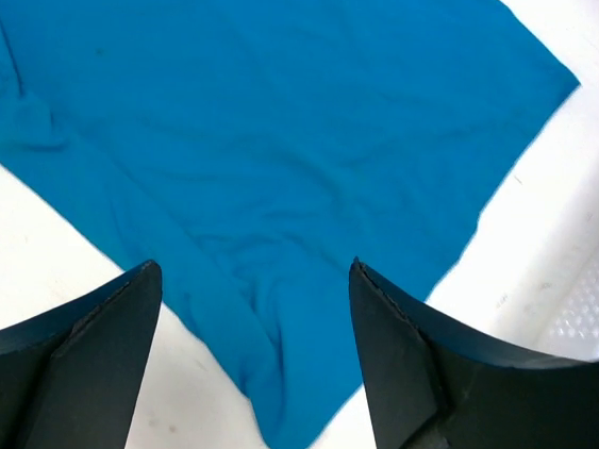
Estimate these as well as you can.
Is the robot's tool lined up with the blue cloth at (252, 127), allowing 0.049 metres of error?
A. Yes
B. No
B

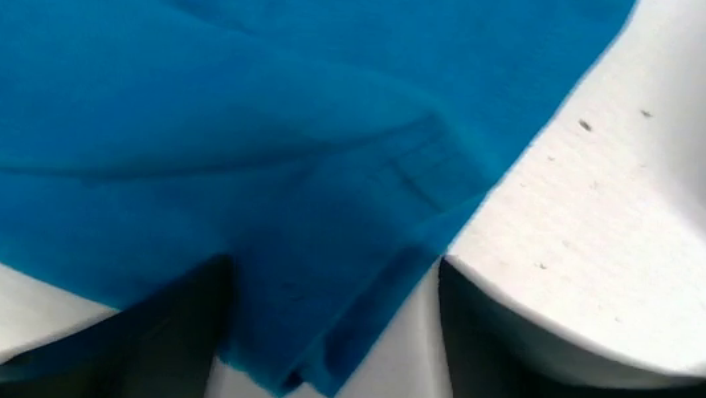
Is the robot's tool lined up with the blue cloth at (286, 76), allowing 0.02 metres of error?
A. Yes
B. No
B

